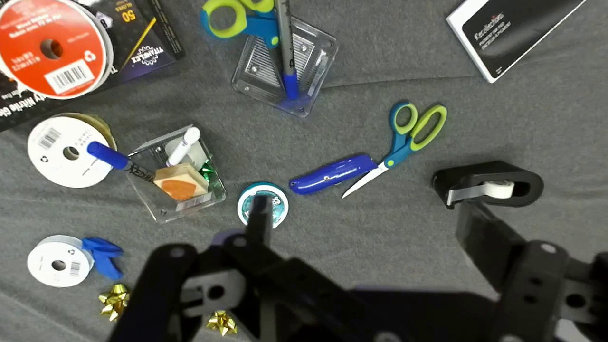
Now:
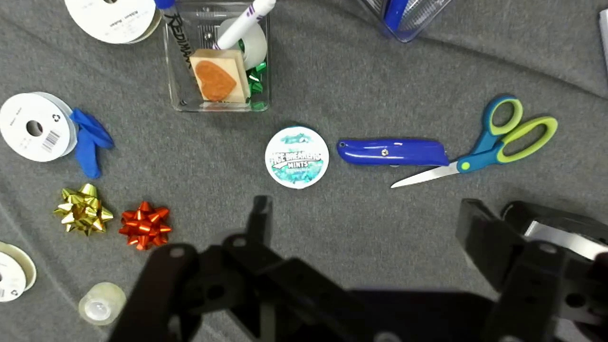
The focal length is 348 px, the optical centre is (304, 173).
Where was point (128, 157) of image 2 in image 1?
[137, 254]
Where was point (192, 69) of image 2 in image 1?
[158, 186]
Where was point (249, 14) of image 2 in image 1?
[184, 145]
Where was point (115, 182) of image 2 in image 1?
[134, 274]
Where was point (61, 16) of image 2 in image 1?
[40, 179]
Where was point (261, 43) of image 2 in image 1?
[201, 149]
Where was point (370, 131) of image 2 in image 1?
[310, 165]
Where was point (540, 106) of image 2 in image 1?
[429, 99]
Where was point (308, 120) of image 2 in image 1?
[260, 177]
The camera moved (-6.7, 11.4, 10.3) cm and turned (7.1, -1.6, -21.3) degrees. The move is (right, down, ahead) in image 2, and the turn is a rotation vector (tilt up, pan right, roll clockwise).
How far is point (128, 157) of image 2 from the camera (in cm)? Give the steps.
Same point in image 1: (137, 254)
Lens distortion: small
Without the rotation = (137, 254) rotated by (-7.1, 1.6, 21.3) degrees = (119, 232)
Disparity in y = 232 - 157 = 75 px
Pixels from centre = 232 - 173 = 59 px
Depth = (focal length * move down - pixels from centre * move ahead) / disparity = (348 * 11.4 - 59 * 10.3) / 75 = (3967.2 - 607.7) / 75 = 3359.5 / 75 = 44.8 cm
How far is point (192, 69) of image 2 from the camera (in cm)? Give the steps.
Same point in image 1: (158, 186)
Lens distortion: small
Without the rotation = (158, 186) rotated by (-7.1, 1.6, 21.3) degrees = (166, 176)
Disparity in y = 176 - 69 = 107 px
Pixels from centre = 176 - 173 = 3 px
Depth = (focal length * move down - pixels from centre * move ahead) / disparity = (348 * 11.4 - 3 * 10.3) / 107 = (3967.2 - 30.9) / 107 = 3936.3 / 107 = 36.8 cm
